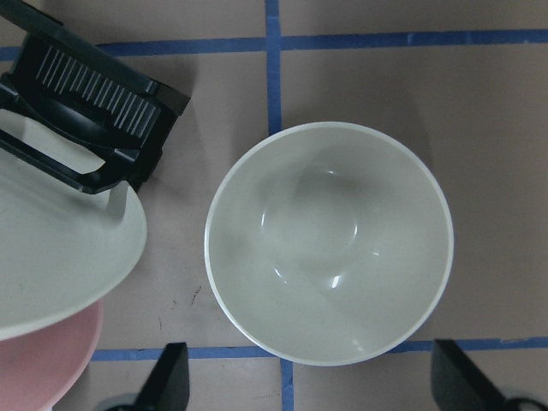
In this image, the depth of pixel (x=29, y=349) is roughly twenty-nine centimetres.
Pixel (x=506, y=354) lies at a distance from pixel (x=146, y=23) of about thirty-eight centimetres.
The Euclidean distance from pixel (x=23, y=304) to pixel (x=94, y=261) measures five centimetres.
The depth at pixel (x=447, y=223) is twenty-four centimetres.
The actual distance between pixel (x=447, y=223) and pixel (x=157, y=16) is close to twenty-four centimetres.
